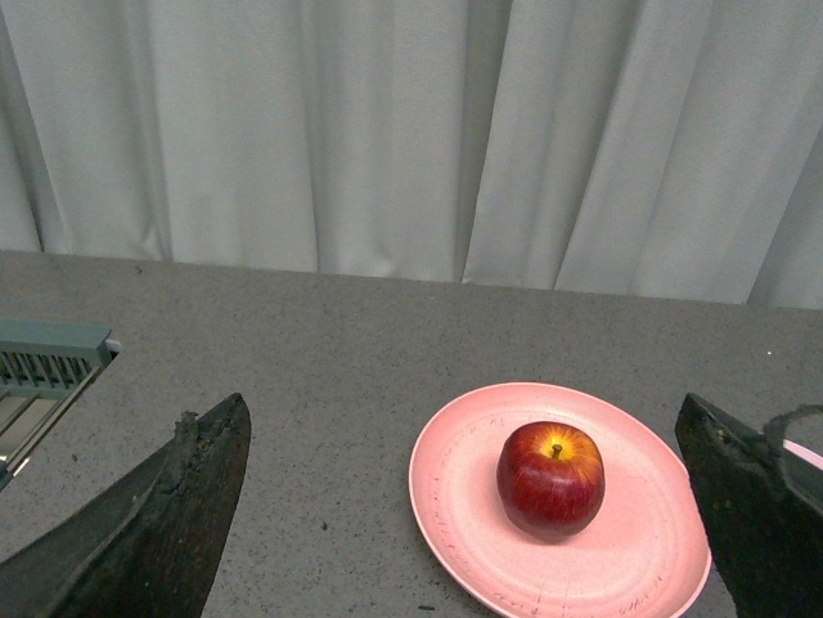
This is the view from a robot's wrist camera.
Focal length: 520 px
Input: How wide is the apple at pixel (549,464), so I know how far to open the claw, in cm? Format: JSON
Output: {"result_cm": 7.5}
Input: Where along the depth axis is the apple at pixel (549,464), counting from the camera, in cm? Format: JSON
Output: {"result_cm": 35.6}
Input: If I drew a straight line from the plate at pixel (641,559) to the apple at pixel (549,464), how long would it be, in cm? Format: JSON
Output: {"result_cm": 10.6}
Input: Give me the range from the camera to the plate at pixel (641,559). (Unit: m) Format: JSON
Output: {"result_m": 0.373}
